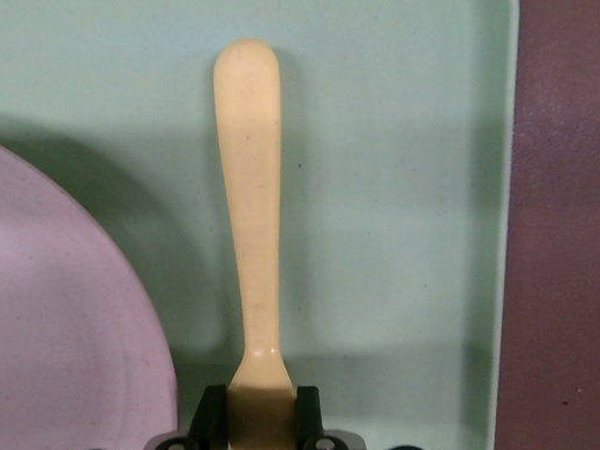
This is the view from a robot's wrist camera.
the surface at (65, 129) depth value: 0.155 metres
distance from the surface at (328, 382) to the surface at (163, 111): 0.118 metres
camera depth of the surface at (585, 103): 0.161 metres
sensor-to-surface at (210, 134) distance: 0.157 metres
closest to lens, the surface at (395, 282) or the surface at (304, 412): the surface at (304, 412)
